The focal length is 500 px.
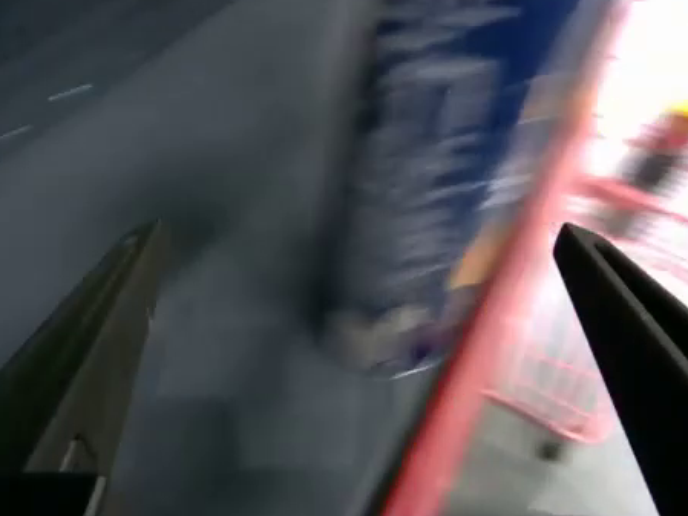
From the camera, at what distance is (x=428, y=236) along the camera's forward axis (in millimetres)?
172

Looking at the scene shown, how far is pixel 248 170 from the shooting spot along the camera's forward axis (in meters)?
0.307

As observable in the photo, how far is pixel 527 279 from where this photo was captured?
28.0 cm

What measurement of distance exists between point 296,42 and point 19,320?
0.963ft

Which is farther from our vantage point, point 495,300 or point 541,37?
point 495,300

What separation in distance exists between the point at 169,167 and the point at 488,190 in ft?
0.703

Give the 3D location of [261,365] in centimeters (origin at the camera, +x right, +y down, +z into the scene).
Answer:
(-3.8, 5.0, 22.9)

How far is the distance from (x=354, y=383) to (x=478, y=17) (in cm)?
15.7

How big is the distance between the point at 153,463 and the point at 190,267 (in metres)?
0.100

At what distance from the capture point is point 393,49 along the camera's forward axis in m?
0.126

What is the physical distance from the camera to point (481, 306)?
25.5 centimetres

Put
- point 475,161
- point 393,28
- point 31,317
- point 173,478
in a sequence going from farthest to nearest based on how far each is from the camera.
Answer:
point 31,317
point 173,478
point 475,161
point 393,28

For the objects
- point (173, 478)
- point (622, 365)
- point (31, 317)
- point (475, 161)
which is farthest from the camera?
point (31, 317)

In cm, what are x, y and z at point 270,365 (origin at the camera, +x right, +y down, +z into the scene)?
(-3.4, 5.0, 22.9)

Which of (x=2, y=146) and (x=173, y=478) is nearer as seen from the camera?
(x=173, y=478)

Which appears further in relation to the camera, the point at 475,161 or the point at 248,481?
the point at 248,481

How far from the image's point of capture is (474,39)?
12.4 centimetres

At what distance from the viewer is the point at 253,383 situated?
224 mm

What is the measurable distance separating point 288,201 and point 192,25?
226 millimetres

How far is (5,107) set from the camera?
297 mm

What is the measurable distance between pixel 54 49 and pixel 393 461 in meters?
0.317

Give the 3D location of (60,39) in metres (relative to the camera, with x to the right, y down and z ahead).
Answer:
(-0.181, -0.140, 0.312)

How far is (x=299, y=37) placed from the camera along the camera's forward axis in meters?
0.411
